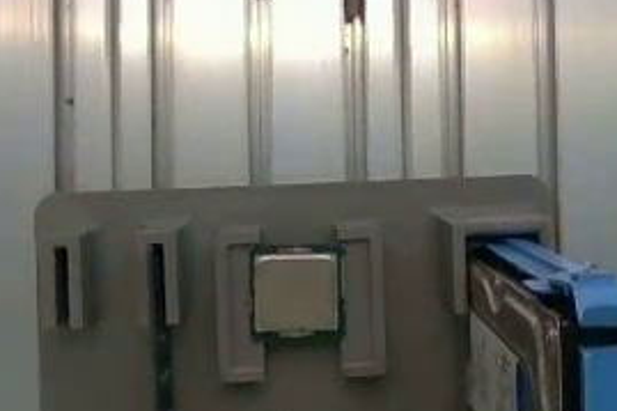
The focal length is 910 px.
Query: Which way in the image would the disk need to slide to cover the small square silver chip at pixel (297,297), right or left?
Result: left
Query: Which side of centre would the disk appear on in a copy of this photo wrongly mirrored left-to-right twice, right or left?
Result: right
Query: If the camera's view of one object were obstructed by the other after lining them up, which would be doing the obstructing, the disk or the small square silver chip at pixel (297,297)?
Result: the disk
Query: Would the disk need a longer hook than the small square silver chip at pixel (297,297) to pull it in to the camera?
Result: no
